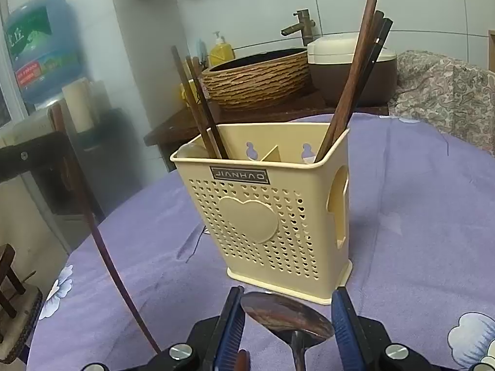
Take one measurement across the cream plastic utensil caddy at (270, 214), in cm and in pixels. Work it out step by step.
Real span ≈ 13.5 cm
Endpoints: (202, 217), (348, 211)
Span in pixels = √((348 − 202)² + (217 − 211)²) = 146 px
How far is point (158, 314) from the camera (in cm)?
30.3
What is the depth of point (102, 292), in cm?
34.1
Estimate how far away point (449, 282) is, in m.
0.265
